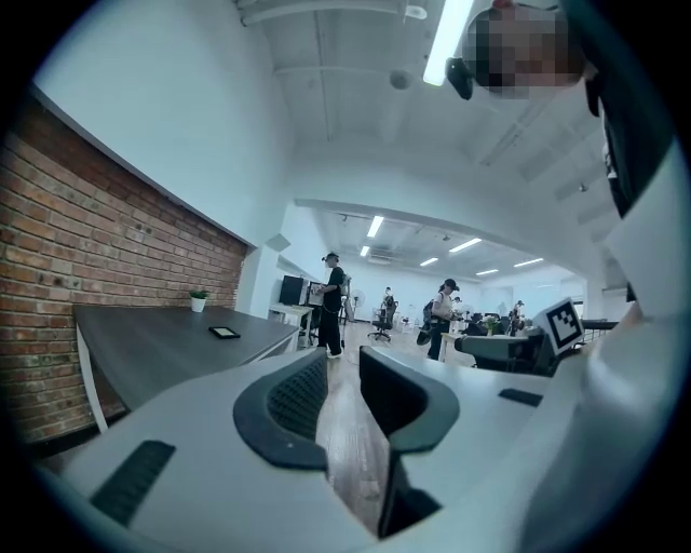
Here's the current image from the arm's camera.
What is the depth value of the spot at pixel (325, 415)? 118.9cm.
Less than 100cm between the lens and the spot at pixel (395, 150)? No.
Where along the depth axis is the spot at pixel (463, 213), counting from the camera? 179.6cm.
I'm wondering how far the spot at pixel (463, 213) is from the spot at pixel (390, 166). 114.8cm.
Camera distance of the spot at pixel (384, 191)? 184.4cm.
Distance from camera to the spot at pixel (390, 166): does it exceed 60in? Yes.
